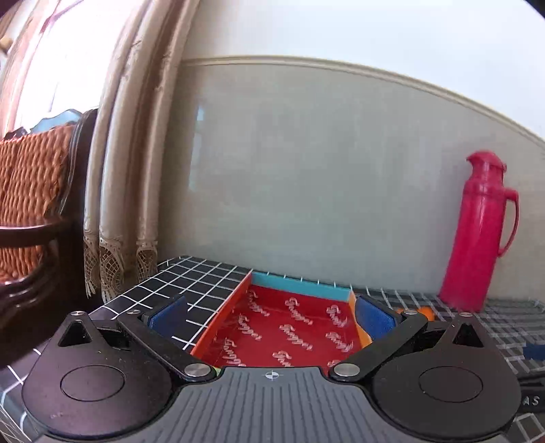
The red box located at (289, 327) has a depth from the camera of 36 cm.
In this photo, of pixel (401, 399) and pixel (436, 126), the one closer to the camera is pixel (401, 399).
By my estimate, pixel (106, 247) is 52 cm from the camera.
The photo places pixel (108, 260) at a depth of 52 cm.
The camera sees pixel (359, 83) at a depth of 54 cm.
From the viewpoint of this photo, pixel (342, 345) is 33 cm away.
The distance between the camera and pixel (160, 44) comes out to 49 cm.
